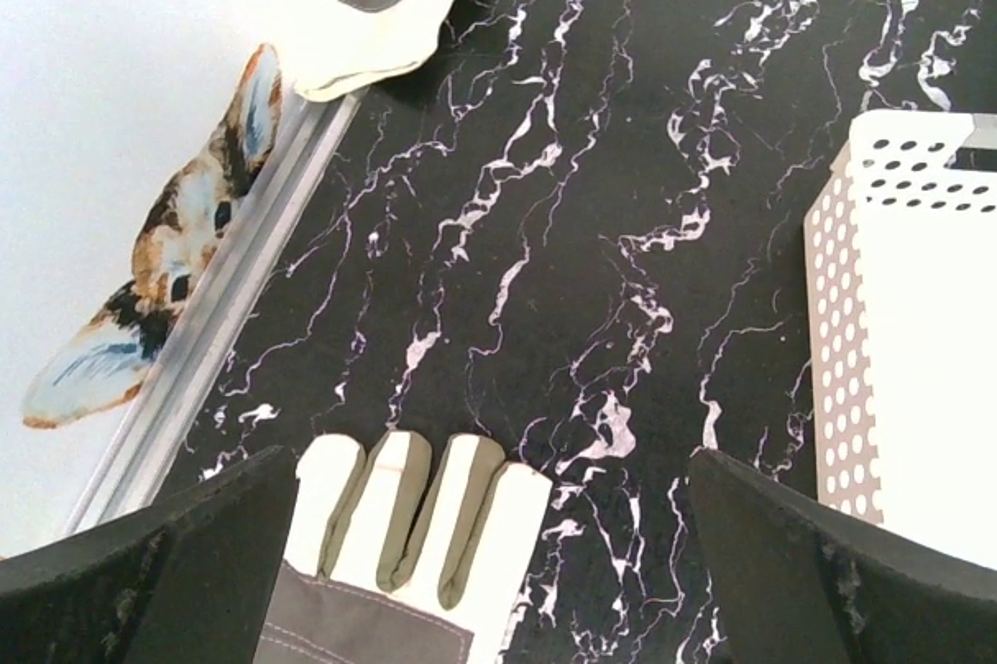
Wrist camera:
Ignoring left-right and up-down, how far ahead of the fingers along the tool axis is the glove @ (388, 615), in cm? about 4.3 cm
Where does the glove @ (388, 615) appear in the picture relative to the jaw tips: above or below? below
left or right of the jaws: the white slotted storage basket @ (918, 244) right
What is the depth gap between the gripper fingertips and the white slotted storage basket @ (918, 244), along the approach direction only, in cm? about 24.7 cm
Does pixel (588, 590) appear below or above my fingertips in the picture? below
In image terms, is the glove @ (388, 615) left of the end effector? yes
